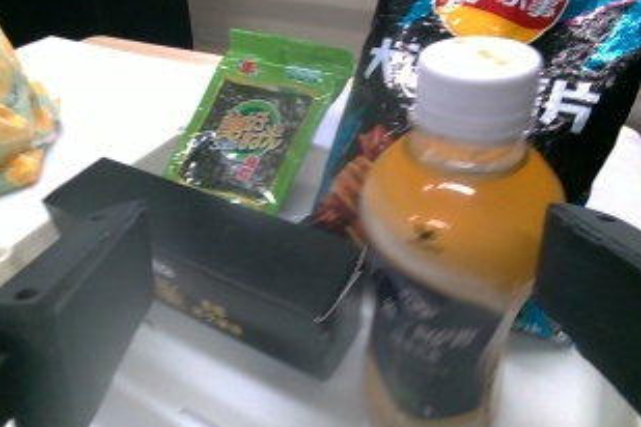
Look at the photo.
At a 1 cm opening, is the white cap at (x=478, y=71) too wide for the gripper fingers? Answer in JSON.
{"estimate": true}
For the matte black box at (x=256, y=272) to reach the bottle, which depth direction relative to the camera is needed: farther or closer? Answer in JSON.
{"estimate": "closer"}
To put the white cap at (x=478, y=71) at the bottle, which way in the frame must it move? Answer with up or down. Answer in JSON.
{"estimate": "down"}
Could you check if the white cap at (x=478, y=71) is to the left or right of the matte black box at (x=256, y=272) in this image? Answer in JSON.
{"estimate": "right"}
